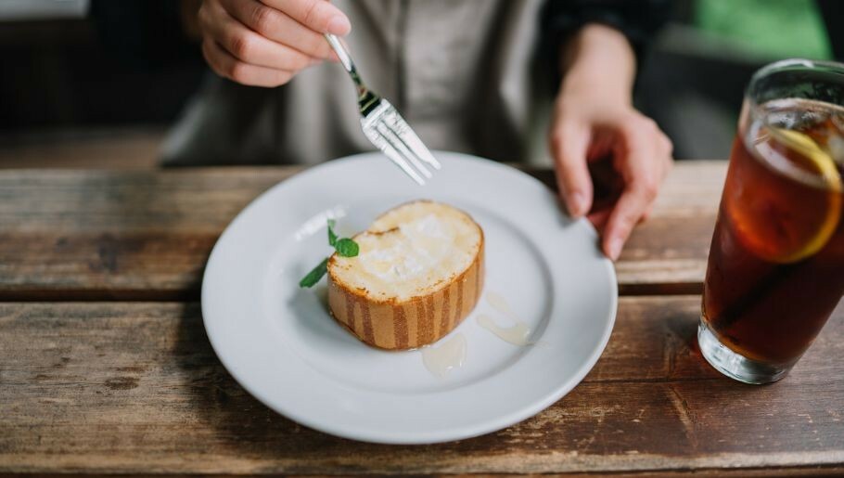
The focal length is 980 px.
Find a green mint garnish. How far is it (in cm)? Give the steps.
Pixel: (338, 246)
Endpoints: (304, 287), (346, 238)
Size in pixels = √((346 − 304)² + (287 − 238)²) = 65 px
Real size ≈ 3.3 cm
Depth = focal length × real size / size in pixels = 980 × 3.3 / 65 = 49.8 cm
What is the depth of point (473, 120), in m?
0.755
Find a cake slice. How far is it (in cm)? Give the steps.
Pixel: (408, 277)
Endpoints: (343, 325), (477, 225)
Size in pixels = √((477 − 343)² + (325 − 225)²) = 167 px
Real size ≈ 8.5 cm
Depth = focal length × real size / size in pixels = 980 × 8.5 / 167 = 49.9 cm
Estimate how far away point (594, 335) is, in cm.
47.2
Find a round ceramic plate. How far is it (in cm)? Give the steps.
Pixel: (402, 383)
Endpoints: (202, 305), (614, 305)
Size in pixels = 614 − 202 = 412 px
Real size ≈ 21.0 cm
Depth = focal length × real size / size in pixels = 980 × 21.0 / 412 = 50.0 cm
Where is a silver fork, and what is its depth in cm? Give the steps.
Pixel: (387, 124)
Endpoints: (326, 35), (424, 184)
Size in pixels = √((424 − 326)² + (184 − 35)²) = 178 px
Real size ≈ 10.1 cm
Depth = focal length × real size / size in pixels = 980 × 10.1 / 178 = 55.6 cm
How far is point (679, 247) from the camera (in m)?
0.562
